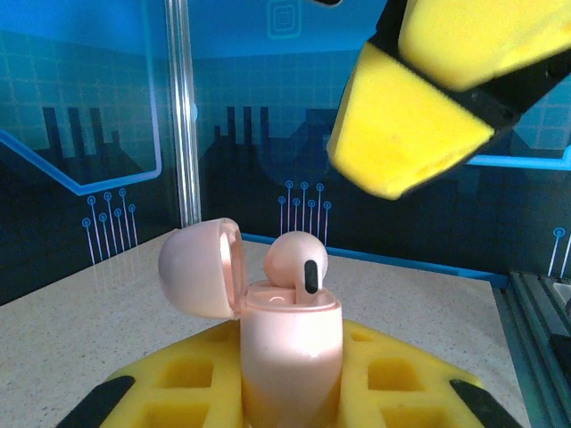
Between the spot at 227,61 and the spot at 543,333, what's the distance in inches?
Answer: 30.0 inches.
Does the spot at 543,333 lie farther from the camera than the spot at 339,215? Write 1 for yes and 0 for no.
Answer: 0
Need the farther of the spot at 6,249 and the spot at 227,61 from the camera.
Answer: The spot at 227,61.
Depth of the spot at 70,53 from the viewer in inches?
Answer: 23.3 inches.
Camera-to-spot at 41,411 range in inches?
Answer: 13.6 inches.
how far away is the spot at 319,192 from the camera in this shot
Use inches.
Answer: 30.2 inches.
